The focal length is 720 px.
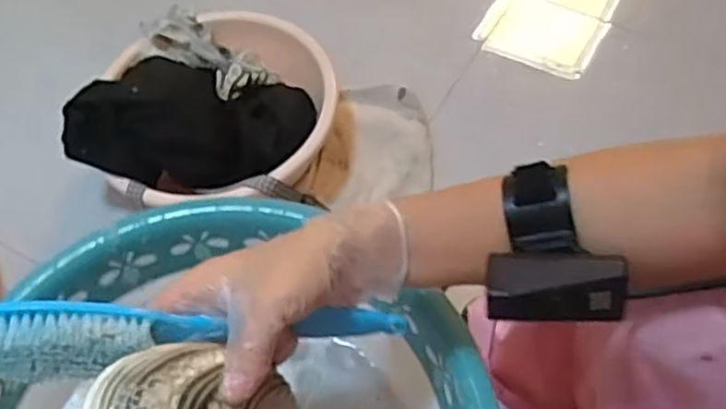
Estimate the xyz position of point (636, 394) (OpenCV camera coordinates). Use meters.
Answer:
(0.174, 0.121, 0.443)

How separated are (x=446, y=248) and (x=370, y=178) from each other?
603mm

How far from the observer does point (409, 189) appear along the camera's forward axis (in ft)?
3.162

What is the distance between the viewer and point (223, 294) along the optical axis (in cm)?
39.3

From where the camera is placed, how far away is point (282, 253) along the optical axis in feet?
1.306

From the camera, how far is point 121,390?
0.333m

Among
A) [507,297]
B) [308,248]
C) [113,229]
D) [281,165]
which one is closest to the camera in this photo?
[507,297]

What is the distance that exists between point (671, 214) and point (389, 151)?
0.660 m

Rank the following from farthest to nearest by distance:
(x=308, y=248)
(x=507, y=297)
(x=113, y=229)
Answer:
(x=113, y=229)
(x=308, y=248)
(x=507, y=297)

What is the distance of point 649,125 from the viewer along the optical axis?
1.595 metres

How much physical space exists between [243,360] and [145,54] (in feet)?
2.341

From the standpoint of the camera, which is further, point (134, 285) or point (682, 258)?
point (134, 285)

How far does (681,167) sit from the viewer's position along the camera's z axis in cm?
36.8

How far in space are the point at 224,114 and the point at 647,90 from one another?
39.53 inches

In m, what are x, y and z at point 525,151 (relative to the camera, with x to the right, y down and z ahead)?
(0.384, -0.121, 1.694)

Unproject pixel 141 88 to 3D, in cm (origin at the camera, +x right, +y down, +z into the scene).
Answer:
(-27.1, -14.1, 89.4)

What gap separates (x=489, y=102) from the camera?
5.284 feet

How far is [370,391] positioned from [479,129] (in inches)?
46.11

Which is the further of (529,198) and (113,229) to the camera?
(113,229)

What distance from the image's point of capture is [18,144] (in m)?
2.090

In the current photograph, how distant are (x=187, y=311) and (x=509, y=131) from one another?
4.444 ft

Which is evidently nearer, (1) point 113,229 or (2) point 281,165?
(1) point 113,229

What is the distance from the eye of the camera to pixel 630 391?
442 mm
